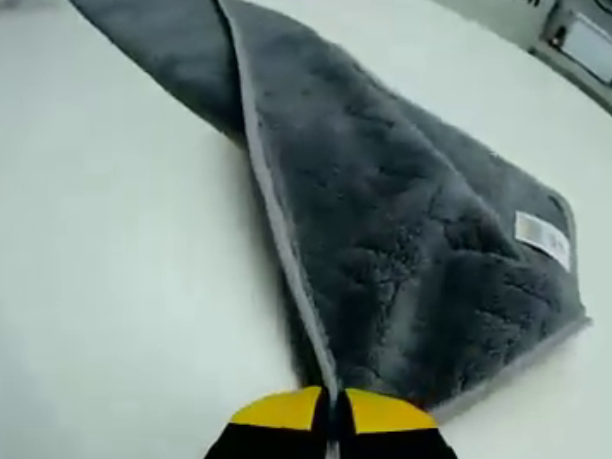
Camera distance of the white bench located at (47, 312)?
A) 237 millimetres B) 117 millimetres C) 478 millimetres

B)

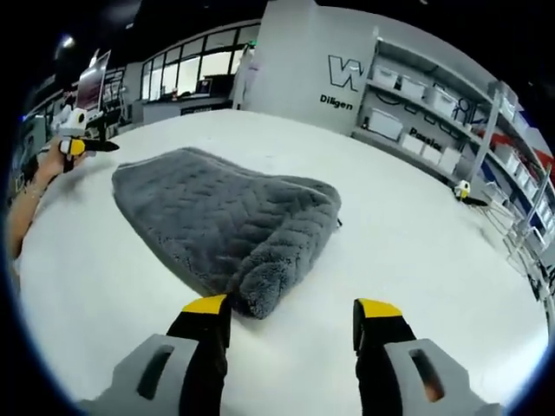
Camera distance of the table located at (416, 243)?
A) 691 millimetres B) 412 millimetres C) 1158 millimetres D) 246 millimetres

D)

